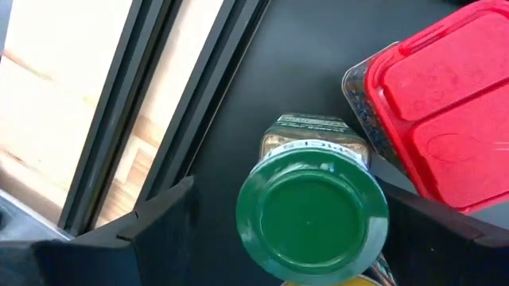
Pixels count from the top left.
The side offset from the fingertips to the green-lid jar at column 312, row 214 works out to 6 mm to the right.
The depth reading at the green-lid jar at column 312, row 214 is 74 mm.
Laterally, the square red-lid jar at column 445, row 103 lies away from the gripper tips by 54 mm to the right.
